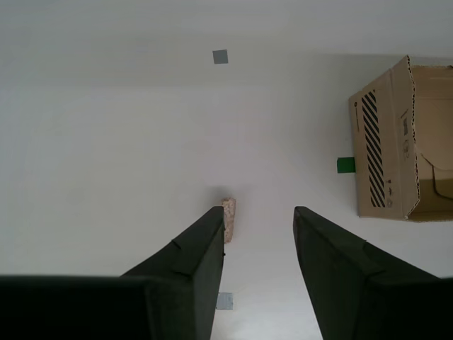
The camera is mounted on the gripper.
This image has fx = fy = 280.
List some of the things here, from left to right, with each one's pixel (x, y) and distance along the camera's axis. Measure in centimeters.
- gray square: [220, 57]; 45.2 cm
- green square: [345, 165]; 44.8 cm
- brown cardboard box: [402, 121]; 32.3 cm

